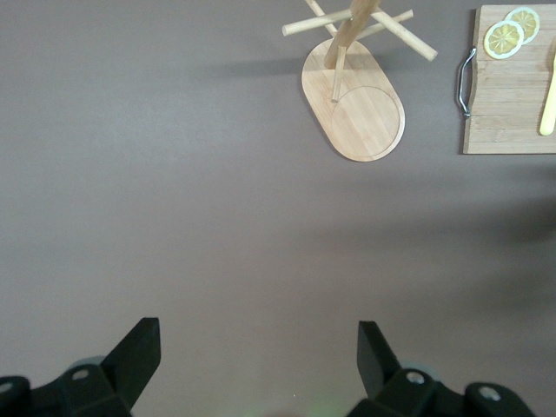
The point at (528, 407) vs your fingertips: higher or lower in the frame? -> lower
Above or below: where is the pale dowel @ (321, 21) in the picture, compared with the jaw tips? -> above
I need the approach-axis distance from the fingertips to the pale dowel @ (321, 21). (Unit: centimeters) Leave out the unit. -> 19.6
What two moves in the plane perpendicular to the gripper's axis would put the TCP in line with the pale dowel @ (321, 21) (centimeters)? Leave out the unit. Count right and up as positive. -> 5.2, 23.9
